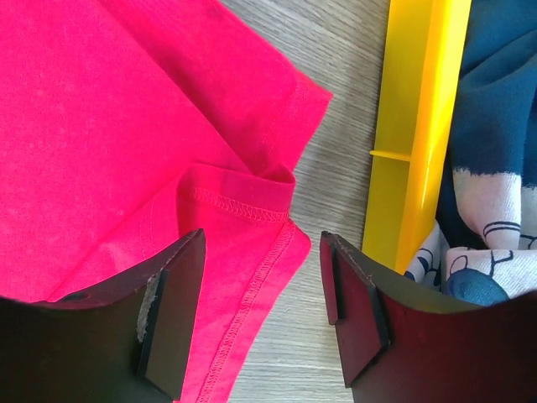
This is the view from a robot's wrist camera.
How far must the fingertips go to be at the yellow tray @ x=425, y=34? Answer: About 13.2 cm straight-line.
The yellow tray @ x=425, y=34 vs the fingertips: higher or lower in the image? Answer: In the image, the yellow tray @ x=425, y=34 appears higher than the fingertips.
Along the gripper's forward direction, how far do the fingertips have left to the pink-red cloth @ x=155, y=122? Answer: The pink-red cloth @ x=155, y=122 is 5.7 cm ahead.
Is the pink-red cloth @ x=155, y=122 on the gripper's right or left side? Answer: I'm going with left.
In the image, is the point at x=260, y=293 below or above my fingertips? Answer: In the image, the point at x=260, y=293 is below the fingertips.
